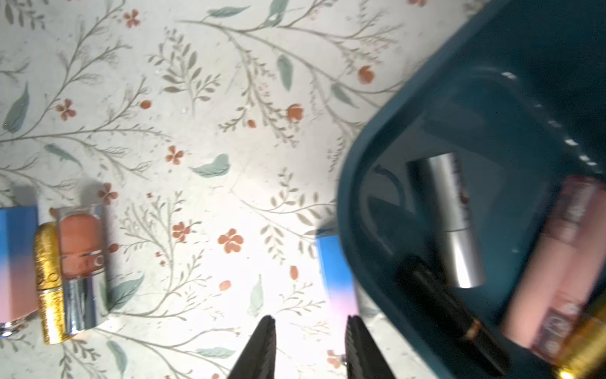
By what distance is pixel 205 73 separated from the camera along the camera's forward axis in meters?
0.177

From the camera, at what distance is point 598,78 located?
12.1 cm

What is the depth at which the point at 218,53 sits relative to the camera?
17.6 centimetres

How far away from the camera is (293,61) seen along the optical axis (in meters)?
0.172

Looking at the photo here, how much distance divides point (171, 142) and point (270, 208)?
0.263ft

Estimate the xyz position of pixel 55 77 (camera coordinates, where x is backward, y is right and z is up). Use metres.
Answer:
(-0.186, -0.174, 0.074)

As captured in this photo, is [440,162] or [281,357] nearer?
[440,162]

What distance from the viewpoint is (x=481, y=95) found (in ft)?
0.520

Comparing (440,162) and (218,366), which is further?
(218,366)

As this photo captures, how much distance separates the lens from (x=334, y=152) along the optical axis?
17.2 centimetres

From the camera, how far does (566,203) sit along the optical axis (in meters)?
0.149

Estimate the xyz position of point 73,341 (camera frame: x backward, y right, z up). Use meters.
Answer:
(-0.192, -0.164, -0.101)

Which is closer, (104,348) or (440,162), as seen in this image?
(440,162)

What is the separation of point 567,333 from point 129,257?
0.940 feet

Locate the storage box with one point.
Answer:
[359,167]

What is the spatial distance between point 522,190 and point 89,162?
29.5cm

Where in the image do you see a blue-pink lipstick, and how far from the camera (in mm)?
[336, 274], 155 mm

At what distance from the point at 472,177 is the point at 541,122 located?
54mm

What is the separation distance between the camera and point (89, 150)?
186 millimetres
